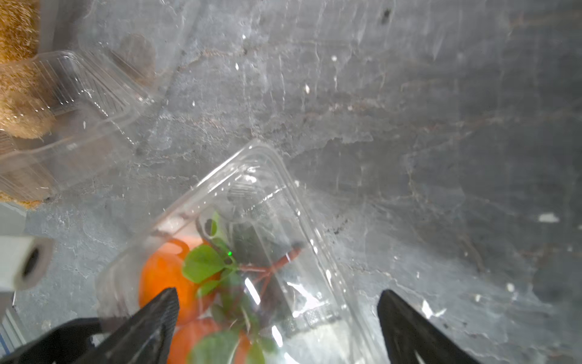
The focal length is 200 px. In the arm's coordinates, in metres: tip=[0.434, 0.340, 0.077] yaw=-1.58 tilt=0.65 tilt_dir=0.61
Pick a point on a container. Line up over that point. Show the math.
Container: pixel (300, 322)
Spot straight below the gripper: (314, 261)
Gap right in the image ≈ -0.011 m
Gap up in the image ≈ -0.042 m
Image right, in the arm's axes = (cos(yaw), sin(yaw)) = (cos(-1.58), sin(-1.58)) = (-0.009, -1.000)
Image up, in the arm's axes = (-sin(yaw), cos(yaw)) = (1.000, -0.009)
Move = gap right * image right + gap up * image up = -0.011 * (-0.009, -1.000) + (-0.042) * (1.000, -0.009) = (-0.042, 0.011) m
Goal = tip + move = (0.434, 0.340) + (-0.042, 0.011) = (0.392, 0.351) m
Distance to move = sqrt((-0.042)^2 + 0.011^2) = 0.043 m
Lined up already (within 0.02 m)? 0.043 >= 0.02, so no
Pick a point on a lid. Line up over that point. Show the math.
Lid: pixel (132, 34)
Spot straight below the gripper: (314, 261)
Gap right in the image ≈ -0.212 m
Gap up in the image ≈ 0.217 m
Image right, in the arm's axes = (cos(yaw), sin(yaw)) = (cos(-1.58), sin(-1.58)) = (-0.009, -1.000)
Image up, in the arm's axes = (-sin(yaw), cos(yaw)) = (1.000, -0.009)
Move = gap right * image right + gap up * image up = -0.212 * (-0.009, -1.000) + 0.217 * (1.000, -0.009) = (0.219, 0.210) m
Goal = tip + move = (0.434, 0.340) + (0.219, 0.210) = (0.653, 0.550) m
Distance to move = sqrt(0.219^2 + 0.210^2) = 0.303 m
Lined up already (within 0.02 m)? 0.303 >= 0.02, so no
